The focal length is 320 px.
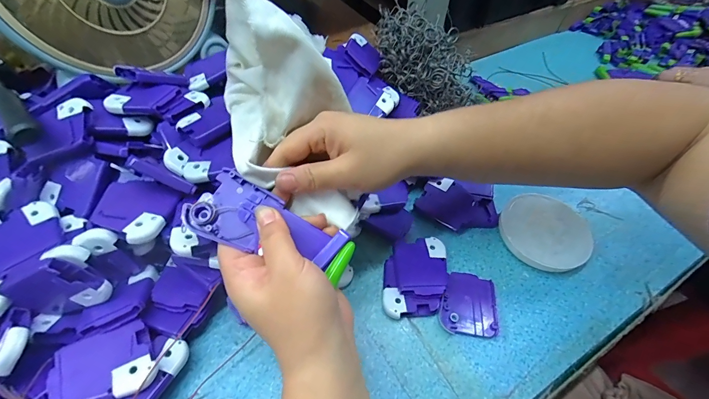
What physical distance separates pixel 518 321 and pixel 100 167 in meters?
0.422

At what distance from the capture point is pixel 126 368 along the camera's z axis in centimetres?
23.5

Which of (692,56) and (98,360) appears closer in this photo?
(98,360)

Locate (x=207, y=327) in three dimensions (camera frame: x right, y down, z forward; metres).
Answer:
(-0.134, 0.116, 0.294)

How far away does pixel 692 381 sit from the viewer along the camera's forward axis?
96.7cm

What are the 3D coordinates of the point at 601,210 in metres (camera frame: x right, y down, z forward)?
(0.295, 0.013, 0.386)

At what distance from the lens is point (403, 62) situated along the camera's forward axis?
397 millimetres

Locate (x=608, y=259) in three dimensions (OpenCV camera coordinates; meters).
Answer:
(0.273, 0.065, 0.347)

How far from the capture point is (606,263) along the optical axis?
1.131 feet

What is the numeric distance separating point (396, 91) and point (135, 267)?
1.107 feet

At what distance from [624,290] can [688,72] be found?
339mm

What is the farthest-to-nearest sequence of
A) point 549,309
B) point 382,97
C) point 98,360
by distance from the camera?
point 382,97 > point 549,309 > point 98,360

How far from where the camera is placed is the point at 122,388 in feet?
0.746

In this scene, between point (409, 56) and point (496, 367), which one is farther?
point (409, 56)

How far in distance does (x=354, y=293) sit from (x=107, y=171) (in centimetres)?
26.5

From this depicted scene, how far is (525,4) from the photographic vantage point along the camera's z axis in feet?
1.800

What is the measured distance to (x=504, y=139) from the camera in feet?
0.777

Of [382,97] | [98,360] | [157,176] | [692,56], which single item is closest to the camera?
[98,360]

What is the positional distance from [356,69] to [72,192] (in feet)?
1.054

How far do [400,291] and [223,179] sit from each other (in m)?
0.184

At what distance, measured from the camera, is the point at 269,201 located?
0.246 meters

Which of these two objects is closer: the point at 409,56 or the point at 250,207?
the point at 250,207

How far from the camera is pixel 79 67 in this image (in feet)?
1.095
